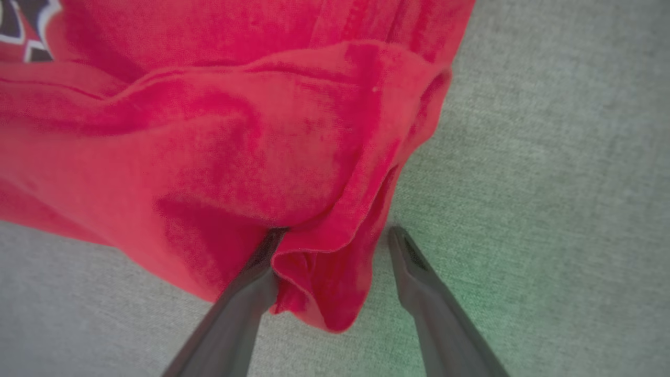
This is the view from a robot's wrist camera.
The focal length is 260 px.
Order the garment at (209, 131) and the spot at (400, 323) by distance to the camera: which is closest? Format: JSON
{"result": "garment at (209, 131)"}

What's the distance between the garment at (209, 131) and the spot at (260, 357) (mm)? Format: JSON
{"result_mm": 99}

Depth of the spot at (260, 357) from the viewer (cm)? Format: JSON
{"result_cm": 11.4}

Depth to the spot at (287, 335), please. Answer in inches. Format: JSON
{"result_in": 4.3}

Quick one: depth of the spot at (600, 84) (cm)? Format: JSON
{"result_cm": 8.3}

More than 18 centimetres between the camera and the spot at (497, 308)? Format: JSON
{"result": false}

